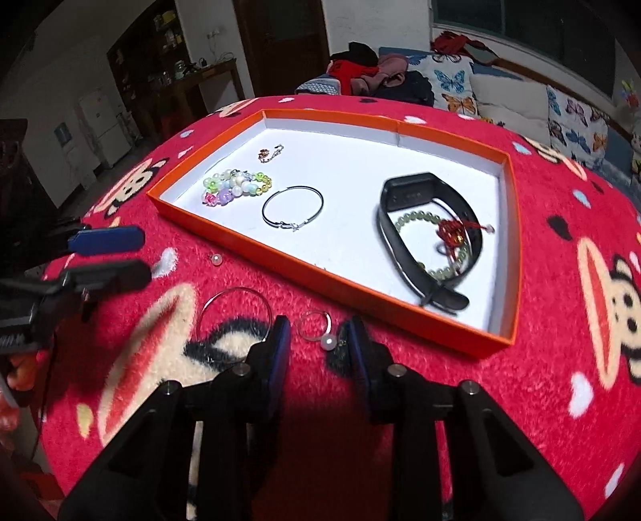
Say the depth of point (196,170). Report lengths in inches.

Around 9.3 inches

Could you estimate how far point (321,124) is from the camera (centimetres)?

Around 25.7 centimetres

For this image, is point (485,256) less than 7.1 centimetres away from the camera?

No

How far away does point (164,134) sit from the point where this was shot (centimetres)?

Around 200.2 centimetres

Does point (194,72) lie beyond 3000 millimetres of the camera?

No

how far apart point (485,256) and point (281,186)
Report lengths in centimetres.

Around 17.2 centimetres

